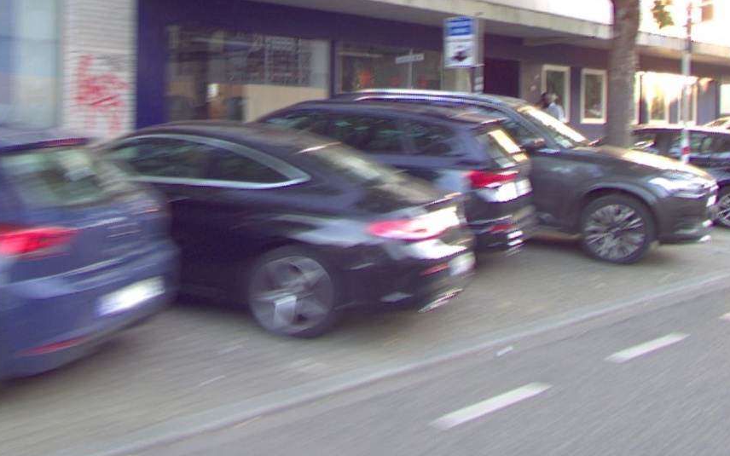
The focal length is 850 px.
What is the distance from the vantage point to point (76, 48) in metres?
10.8

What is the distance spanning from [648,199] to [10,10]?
7975 mm

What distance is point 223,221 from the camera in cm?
607

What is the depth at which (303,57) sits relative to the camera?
62.4 ft

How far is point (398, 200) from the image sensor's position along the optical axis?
5.96 metres

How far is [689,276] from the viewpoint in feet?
30.2

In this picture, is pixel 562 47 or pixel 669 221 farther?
pixel 562 47

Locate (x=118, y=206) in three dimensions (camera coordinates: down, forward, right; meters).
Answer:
(-0.11, 4.65, -1.38)

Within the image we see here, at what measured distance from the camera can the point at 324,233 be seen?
584cm

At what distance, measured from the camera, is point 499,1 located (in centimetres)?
1538

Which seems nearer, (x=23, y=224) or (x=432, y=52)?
(x=23, y=224)

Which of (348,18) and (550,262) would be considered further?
(348,18)

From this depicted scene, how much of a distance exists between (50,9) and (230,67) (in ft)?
29.3

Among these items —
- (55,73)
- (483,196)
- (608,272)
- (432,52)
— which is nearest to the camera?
(483,196)

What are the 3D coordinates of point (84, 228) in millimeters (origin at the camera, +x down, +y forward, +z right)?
(13, 4270, -1453)

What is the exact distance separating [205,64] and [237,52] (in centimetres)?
266

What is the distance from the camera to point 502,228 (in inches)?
319

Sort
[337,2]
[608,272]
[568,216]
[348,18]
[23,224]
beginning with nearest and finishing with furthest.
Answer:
[23,224]
[608,272]
[568,216]
[337,2]
[348,18]

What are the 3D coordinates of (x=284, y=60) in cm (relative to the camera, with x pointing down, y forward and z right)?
(-396, 2066, -198)

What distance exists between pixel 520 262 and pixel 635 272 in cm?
113

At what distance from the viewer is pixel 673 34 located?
20683mm

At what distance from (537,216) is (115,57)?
603cm

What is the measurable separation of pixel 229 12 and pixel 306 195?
24.6ft
